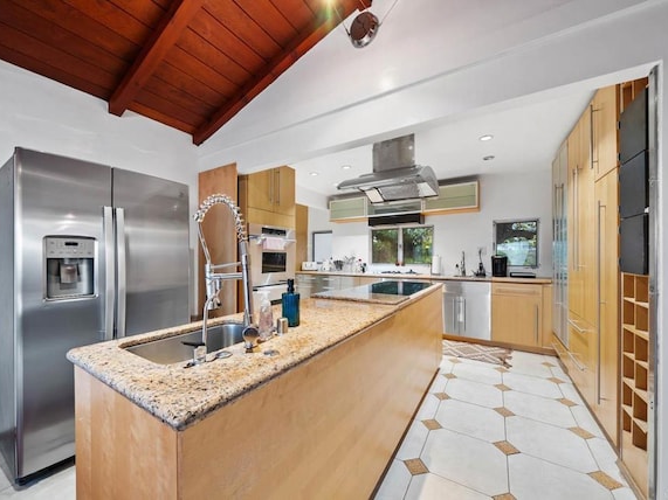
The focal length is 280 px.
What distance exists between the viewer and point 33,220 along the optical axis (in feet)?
5.12

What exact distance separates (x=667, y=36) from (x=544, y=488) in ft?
7.47

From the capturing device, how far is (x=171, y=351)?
1206 millimetres

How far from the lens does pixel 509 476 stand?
62.7 inches

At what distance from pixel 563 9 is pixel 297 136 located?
180 cm

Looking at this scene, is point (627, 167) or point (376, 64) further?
point (376, 64)

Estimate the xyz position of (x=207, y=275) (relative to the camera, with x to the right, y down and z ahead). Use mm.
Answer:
(-517, 104, 1148)

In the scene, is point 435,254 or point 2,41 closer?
point 2,41

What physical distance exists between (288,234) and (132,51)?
2.05 metres

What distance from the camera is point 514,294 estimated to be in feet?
11.9

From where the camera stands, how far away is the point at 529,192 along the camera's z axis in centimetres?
405

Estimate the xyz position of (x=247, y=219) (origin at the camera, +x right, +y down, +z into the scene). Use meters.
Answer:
(-0.89, -0.32, 2.88)

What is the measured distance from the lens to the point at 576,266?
2.40m

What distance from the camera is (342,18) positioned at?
2.21 meters

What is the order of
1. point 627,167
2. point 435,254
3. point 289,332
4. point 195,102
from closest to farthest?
point 289,332 < point 627,167 < point 195,102 < point 435,254

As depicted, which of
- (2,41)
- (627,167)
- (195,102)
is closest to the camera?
(627,167)

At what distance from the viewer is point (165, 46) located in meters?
1.94

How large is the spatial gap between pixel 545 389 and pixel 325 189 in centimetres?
419

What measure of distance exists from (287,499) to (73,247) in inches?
72.7

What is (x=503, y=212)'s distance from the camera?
13.8 feet

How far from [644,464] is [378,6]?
3.24 m

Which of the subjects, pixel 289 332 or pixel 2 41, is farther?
pixel 2 41

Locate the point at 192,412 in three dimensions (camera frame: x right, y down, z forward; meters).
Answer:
(-0.29, 0.34, 0.58)
